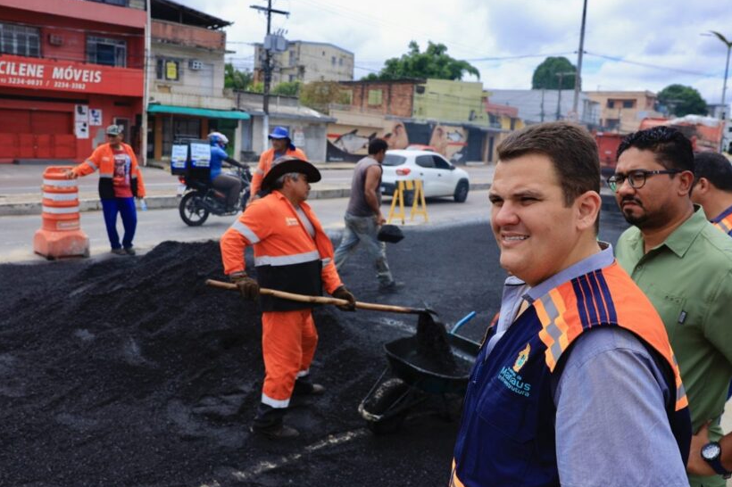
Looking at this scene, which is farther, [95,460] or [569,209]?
[95,460]

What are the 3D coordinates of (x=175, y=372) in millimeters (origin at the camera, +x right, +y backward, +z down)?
(-1527, -4909, 1032)

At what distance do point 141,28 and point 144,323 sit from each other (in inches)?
1152

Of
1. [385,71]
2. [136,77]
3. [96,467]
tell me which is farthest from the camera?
[385,71]

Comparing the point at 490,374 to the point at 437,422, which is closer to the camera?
the point at 490,374

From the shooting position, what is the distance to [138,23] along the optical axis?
3053 centimetres

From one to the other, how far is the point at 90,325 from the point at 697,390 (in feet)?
16.5

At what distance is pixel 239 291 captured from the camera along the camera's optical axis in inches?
163

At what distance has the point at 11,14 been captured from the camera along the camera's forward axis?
1080 inches

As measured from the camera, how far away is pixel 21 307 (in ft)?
20.0

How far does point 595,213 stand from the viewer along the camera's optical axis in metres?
1.46

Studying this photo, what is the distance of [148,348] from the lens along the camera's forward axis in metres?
5.20

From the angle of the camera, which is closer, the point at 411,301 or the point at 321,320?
the point at 321,320

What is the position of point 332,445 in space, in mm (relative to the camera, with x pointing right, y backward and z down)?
(-223, -4106, 1339)

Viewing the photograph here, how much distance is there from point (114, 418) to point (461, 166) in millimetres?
44267

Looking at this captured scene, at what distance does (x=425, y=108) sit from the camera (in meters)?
50.2

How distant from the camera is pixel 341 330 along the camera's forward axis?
587 centimetres

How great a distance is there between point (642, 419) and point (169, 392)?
4022 mm

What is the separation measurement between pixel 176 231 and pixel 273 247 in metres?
7.98

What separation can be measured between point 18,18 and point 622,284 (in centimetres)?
3270

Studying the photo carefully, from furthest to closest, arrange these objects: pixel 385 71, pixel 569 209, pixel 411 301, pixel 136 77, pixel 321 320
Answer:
pixel 385 71, pixel 136 77, pixel 411 301, pixel 321 320, pixel 569 209

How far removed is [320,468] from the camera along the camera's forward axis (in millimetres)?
3802

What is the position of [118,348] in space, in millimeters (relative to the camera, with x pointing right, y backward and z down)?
(-2104, -5185, 890)
